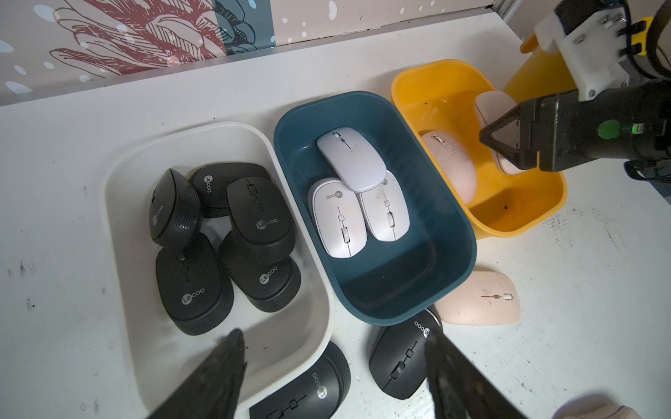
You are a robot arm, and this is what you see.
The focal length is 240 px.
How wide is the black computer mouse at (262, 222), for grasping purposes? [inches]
Roughly 2.3 in.
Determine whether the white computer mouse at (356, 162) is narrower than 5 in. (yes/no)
yes
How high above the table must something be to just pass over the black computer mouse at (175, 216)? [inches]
Its top is 2.6 in up.
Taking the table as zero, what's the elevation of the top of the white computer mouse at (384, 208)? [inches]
It reaches 1.3 in.
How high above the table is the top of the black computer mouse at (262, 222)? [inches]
It reaches 2.5 in.
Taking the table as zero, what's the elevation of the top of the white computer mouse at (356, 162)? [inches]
Its top is 2.0 in up.
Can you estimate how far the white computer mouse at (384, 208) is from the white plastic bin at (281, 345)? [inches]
Straight line: 7.2 in.
